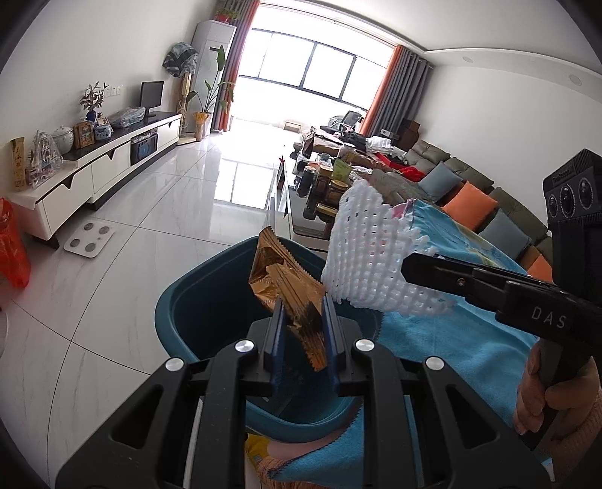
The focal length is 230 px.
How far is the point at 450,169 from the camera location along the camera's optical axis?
6.616 ft

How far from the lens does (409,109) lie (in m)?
3.030

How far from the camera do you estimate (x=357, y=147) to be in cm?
264.5

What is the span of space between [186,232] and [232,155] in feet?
5.031

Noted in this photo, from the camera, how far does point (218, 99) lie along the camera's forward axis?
8.810 ft

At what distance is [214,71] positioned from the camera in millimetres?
2221

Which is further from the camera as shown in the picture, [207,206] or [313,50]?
[313,50]

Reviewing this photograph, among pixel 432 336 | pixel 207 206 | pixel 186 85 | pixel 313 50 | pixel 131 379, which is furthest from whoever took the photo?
pixel 313 50

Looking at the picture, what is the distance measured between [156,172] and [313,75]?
3751mm

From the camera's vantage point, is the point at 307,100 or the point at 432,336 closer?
the point at 432,336

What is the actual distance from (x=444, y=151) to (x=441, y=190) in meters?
0.764

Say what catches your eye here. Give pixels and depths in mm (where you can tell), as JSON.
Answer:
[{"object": "crinkled gold wrapper", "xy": [289, 296], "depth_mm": 116}, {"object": "teal bin", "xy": [211, 301]}]

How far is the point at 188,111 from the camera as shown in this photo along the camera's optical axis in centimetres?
236.7

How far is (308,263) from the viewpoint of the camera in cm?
28.6

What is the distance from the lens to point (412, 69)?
257.8 cm

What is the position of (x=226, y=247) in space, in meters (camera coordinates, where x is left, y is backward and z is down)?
(0.434, -1.236, 0.037)

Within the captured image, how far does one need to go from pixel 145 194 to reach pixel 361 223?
1721 mm

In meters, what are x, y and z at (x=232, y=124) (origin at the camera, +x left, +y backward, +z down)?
(1.264, -3.529, -2.036)
